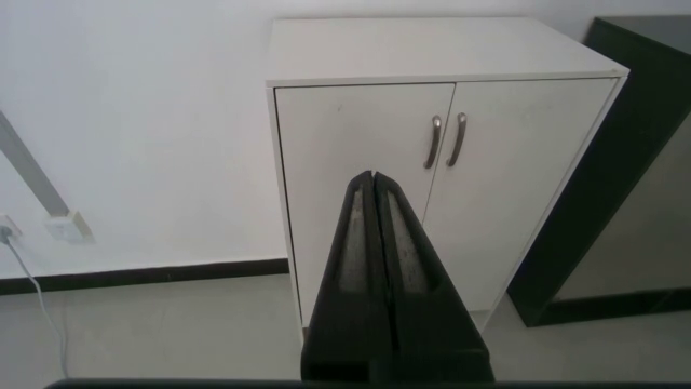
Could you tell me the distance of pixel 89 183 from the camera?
863mm

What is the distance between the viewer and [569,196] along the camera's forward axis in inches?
33.28

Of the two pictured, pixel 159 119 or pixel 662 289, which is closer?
pixel 159 119

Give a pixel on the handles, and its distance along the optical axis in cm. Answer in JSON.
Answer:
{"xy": [459, 139], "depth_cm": 54.3}

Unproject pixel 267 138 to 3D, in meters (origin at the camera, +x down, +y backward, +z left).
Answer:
(-0.145, -0.840, 0.187)

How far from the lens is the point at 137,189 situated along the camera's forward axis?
89.1 cm

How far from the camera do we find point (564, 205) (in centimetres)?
86.3

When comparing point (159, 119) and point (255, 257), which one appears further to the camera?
point (255, 257)

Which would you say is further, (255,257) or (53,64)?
(255,257)

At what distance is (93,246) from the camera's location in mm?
1005

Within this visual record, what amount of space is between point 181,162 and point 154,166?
0.066 metres

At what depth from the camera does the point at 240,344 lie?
3.311 ft

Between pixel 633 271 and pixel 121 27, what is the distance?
1343 mm

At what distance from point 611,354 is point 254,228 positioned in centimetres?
113.3

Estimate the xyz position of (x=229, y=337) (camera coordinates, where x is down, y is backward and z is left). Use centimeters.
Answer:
(40.0, -102.0, 33.7)

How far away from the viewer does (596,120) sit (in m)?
0.570

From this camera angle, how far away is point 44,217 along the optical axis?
35.43 inches

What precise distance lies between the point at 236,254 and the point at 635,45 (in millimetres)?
1086

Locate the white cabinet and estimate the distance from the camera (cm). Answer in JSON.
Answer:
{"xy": [356, 129], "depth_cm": 51.3}
